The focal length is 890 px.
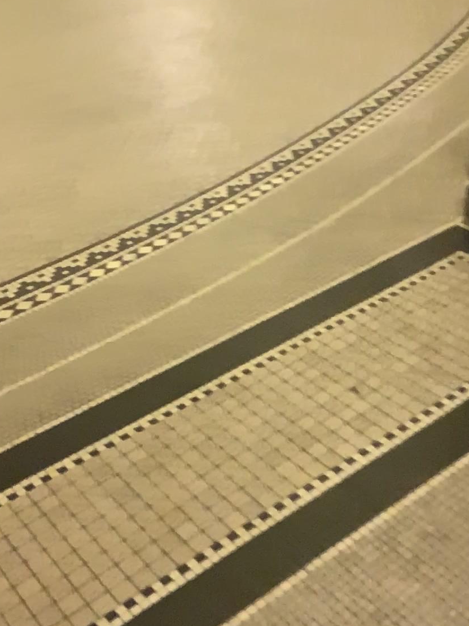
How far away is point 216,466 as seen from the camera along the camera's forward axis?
1937mm

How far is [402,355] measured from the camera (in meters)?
2.22

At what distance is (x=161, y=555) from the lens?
1.73 m

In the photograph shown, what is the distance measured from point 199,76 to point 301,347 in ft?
7.75

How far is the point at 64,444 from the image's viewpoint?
2035mm

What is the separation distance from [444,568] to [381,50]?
3.26m

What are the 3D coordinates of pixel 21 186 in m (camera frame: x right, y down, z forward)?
(-0.80, -0.47, 3.35)

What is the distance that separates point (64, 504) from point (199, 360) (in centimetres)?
56

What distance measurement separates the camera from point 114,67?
450cm

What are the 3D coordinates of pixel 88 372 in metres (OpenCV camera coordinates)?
(-0.37, 0.15, 2.27)

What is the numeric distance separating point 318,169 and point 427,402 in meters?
1.39

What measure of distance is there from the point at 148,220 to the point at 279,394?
1.08 m

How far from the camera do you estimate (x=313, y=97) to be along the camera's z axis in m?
3.89

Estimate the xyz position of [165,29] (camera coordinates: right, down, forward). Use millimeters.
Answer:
(-387, -1587, 4995)

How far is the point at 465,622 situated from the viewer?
1.53 meters

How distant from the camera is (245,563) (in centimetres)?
170

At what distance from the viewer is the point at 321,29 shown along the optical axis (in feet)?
15.6
